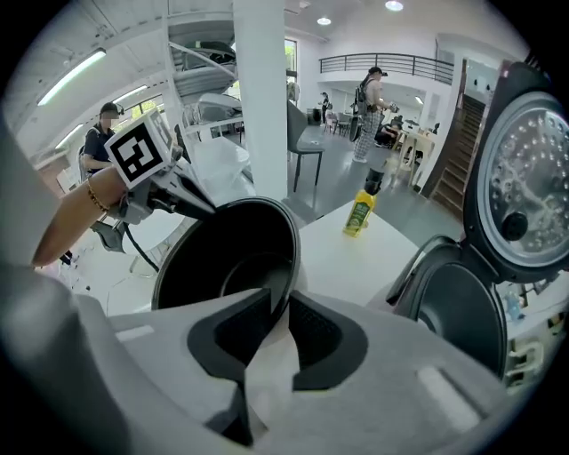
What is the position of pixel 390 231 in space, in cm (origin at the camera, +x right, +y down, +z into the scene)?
(37.5, 2.5, 38.1)

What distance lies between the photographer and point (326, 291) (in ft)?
0.896

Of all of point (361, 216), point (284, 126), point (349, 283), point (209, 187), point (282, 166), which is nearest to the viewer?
point (349, 283)

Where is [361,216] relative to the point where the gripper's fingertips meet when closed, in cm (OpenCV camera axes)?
(21.6, -7.3, 21.0)

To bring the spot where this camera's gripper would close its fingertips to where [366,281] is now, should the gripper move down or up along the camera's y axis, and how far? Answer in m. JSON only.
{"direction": "down", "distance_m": 0.086}

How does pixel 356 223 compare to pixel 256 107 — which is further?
pixel 256 107

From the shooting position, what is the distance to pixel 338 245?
356 mm

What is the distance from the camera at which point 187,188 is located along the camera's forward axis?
0.217 m

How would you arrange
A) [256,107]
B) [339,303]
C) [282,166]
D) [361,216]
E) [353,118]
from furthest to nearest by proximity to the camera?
[353,118] > [282,166] > [256,107] > [361,216] > [339,303]

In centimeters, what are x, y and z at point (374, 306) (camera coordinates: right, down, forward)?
(21.0, 18.3, 23.5)

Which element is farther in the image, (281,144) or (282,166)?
(282,166)

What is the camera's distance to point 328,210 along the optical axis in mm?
1220

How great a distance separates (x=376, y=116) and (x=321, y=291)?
100.54 inches

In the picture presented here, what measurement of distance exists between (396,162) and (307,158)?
1.412 m

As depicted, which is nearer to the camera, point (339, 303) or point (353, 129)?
point (339, 303)

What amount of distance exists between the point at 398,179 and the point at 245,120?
2310 millimetres

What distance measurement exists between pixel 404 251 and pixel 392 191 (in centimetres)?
166.6

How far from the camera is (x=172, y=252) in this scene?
0.177 meters

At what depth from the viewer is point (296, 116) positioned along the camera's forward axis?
804 mm

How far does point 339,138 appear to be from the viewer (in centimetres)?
337.6

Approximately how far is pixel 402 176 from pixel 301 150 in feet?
6.566

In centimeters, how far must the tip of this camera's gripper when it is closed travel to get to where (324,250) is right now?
27.4

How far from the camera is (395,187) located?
151.3 cm

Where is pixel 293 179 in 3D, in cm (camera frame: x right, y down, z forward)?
(16.3, -53.4, 157.3)

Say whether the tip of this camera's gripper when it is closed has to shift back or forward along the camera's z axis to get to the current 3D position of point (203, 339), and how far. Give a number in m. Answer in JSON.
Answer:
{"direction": "back", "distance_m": 0.065}

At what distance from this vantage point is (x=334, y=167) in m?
1.884

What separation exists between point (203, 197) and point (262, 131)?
2.768 ft
